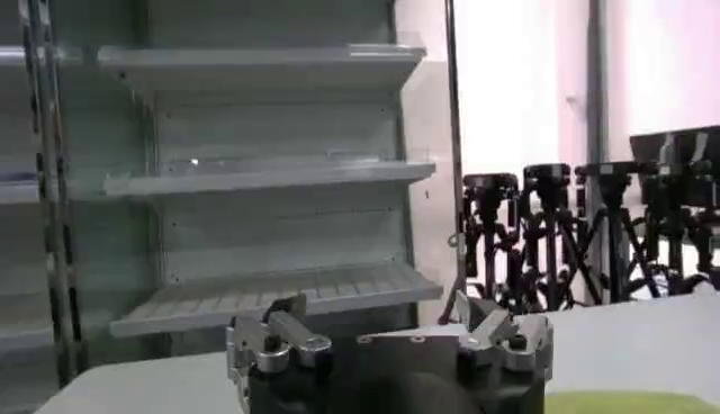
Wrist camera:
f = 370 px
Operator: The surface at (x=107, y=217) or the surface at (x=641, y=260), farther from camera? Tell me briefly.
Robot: I think the surface at (x=641, y=260).
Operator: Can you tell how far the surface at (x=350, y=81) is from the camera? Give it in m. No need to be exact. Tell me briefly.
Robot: Its depth is about 1.3 m.
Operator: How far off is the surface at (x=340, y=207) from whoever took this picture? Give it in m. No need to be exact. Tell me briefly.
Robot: Its depth is about 1.4 m.
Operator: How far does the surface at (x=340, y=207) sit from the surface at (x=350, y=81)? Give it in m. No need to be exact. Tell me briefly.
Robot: Roughly 0.4 m.
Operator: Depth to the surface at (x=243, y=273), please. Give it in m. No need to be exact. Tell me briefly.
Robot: The depth is 1.3 m.
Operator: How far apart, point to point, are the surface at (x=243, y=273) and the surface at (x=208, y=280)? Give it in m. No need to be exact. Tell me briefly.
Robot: Looks like 0.1 m.
